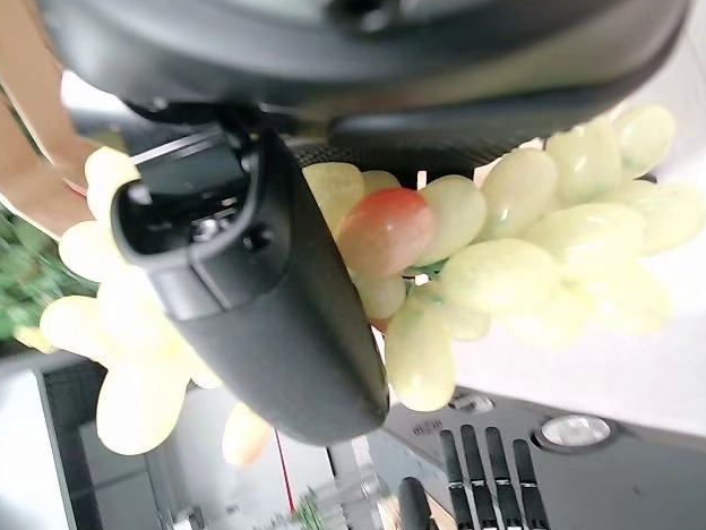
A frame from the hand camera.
Relative to the spot at pixel [112, 144], the spot at pixel [347, 271] is further back by 28 millimetres.
In this image, the depth of the spot at pixel [360, 408] is roughly 82 millimetres.
For the spot at pixel [349, 236] versus the spot at pixel [238, 46], the deeper object is the spot at pixel [349, 236].
The spot at pixel [366, 34] appears at a camera distance of 42 millimetres.
